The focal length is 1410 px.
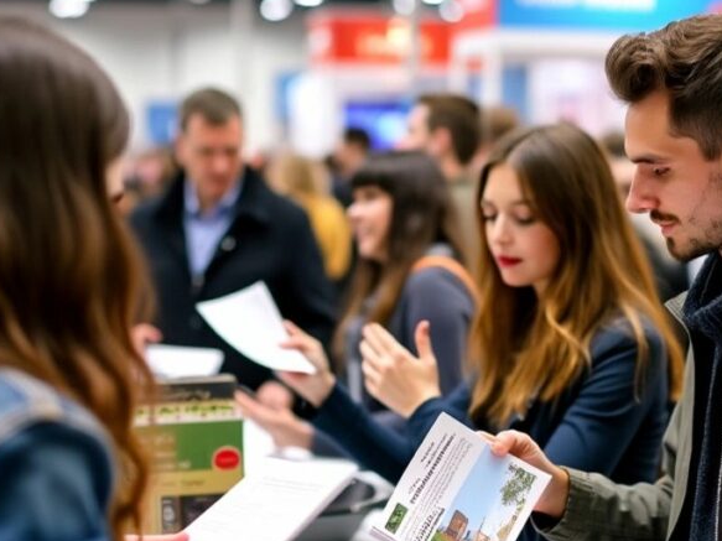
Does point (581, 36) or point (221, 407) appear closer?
point (221, 407)

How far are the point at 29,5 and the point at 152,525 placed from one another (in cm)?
2167

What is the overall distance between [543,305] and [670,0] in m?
6.12

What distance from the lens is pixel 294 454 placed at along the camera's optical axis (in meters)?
3.50

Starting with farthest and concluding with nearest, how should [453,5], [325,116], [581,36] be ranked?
[453,5] → [325,116] → [581,36]

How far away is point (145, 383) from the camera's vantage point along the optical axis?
50.9 inches

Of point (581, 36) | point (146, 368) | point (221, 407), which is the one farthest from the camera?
point (581, 36)

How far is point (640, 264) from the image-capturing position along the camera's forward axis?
107 inches

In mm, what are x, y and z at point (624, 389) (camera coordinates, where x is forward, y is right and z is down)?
(2504, 471, 212)

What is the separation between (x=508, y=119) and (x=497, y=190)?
3577 millimetres

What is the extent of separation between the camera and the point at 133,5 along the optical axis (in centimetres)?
2432

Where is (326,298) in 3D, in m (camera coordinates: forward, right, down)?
(4.98, -0.12, 0.10)

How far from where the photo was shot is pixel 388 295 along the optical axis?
3.83 meters

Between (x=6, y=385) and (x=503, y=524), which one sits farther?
(x=503, y=524)

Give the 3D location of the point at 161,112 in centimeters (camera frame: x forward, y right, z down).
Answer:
(2289, -320, -255)

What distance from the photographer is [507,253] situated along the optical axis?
8.95ft

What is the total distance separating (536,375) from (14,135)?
1617 mm

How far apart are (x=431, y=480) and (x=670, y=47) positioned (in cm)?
67

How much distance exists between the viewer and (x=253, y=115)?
2332cm

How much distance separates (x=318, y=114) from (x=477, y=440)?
47.9 feet

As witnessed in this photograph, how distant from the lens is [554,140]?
271 centimetres

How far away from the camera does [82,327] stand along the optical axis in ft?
3.73

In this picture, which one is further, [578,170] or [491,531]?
[578,170]
